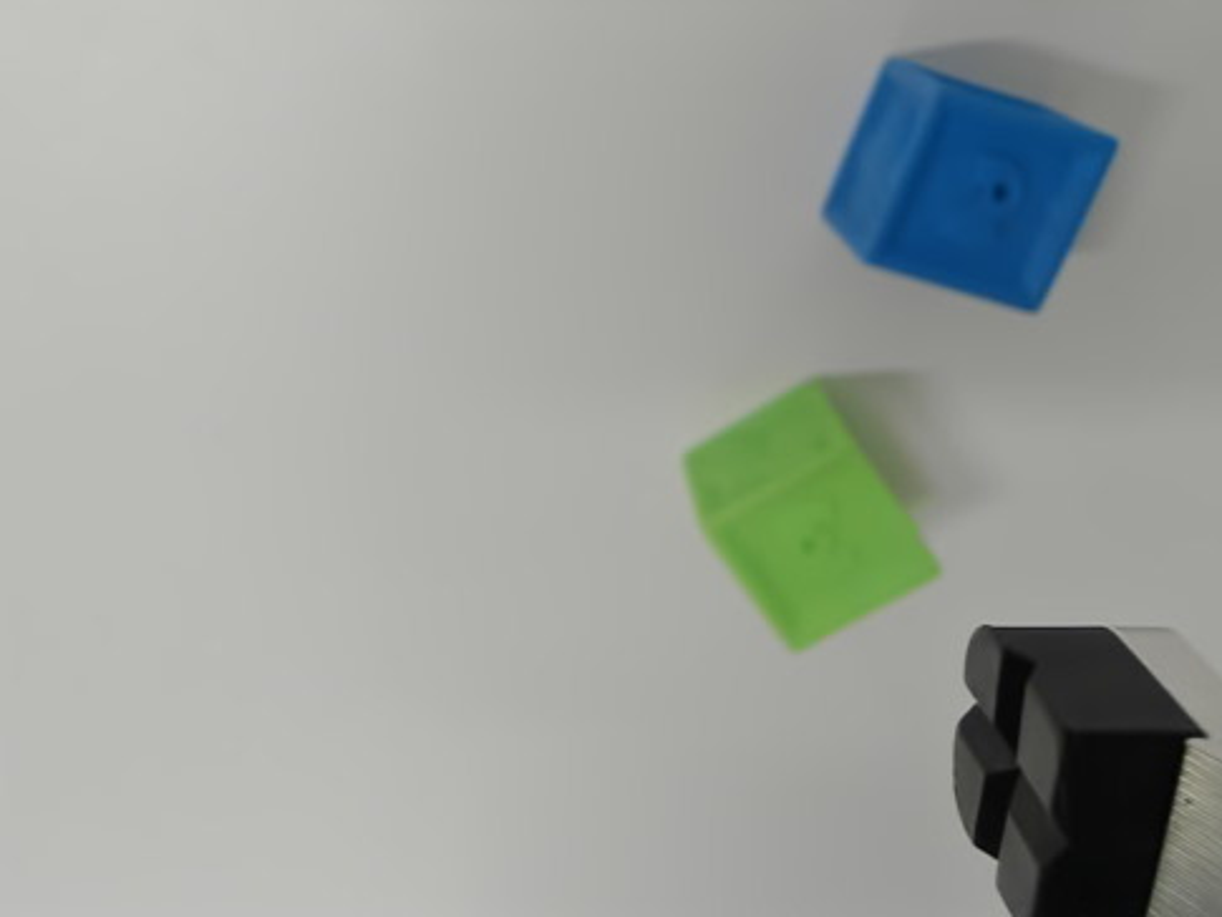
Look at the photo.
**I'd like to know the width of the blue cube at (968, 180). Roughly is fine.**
about 3 inches

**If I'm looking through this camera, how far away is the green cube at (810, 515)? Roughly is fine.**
about 16 inches

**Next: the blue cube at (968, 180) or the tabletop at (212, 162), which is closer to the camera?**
the blue cube

